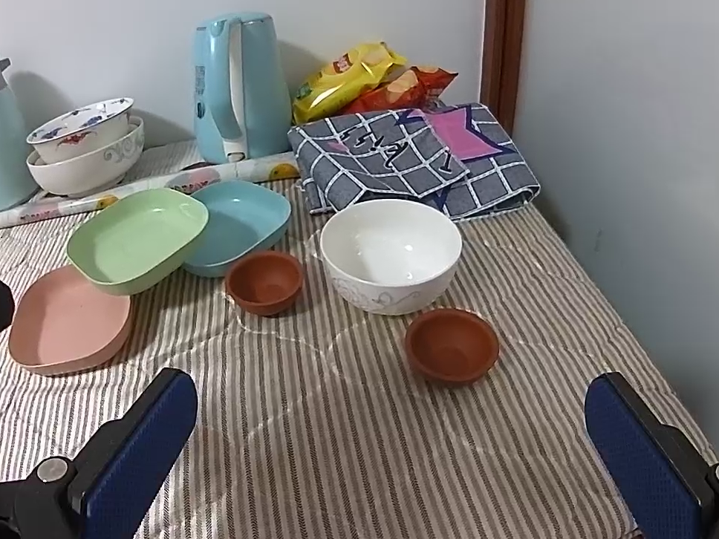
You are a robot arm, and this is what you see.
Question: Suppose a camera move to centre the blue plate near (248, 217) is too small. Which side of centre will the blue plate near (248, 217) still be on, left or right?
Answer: Left

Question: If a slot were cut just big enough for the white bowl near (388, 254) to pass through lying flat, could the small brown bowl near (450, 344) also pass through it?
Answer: Yes

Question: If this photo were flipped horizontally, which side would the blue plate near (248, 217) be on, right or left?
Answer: Right

